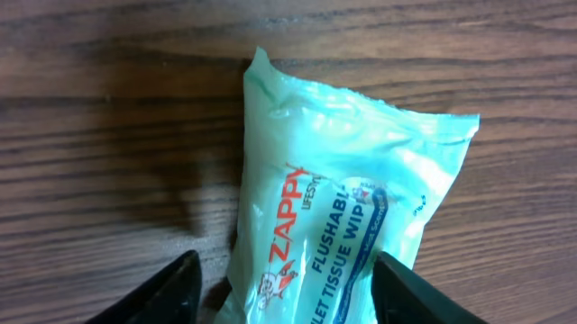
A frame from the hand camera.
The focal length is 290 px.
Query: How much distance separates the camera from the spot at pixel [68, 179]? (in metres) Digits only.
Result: 0.091
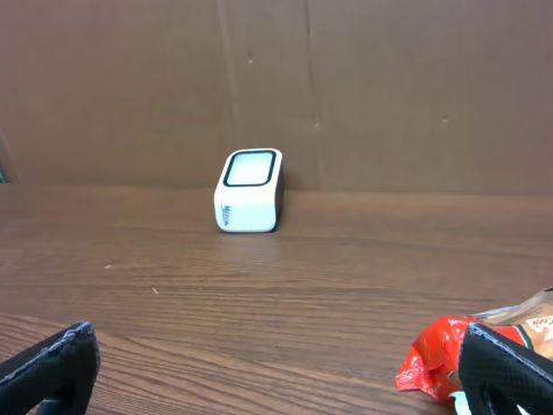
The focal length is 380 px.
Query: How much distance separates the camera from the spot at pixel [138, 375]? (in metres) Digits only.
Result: 0.329
